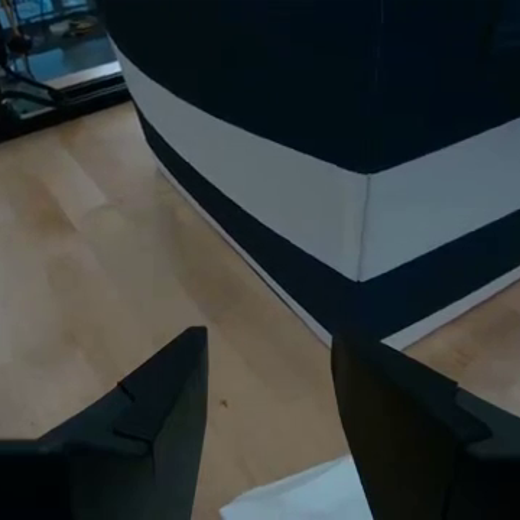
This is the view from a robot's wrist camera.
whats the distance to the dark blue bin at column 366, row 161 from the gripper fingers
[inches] roughly 3.9 in
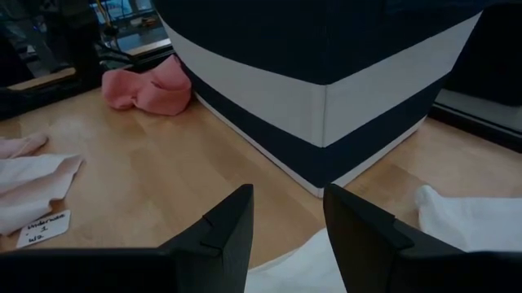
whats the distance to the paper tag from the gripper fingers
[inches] roughly 13.0 in
